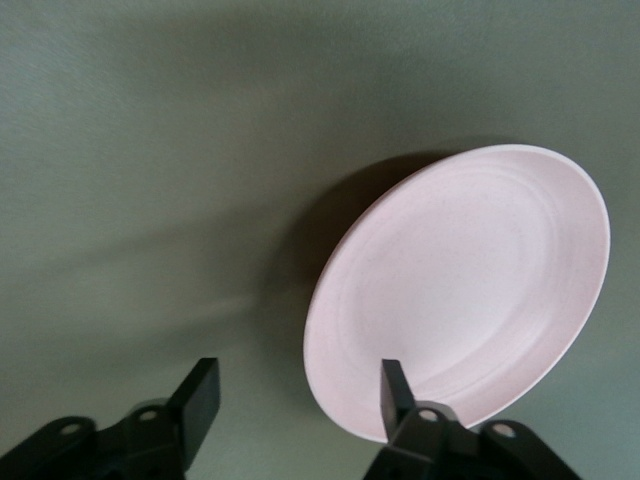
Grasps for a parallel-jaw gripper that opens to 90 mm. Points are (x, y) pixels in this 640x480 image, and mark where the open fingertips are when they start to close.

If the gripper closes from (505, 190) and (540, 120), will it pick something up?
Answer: Yes

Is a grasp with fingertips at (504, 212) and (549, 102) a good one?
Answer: Yes

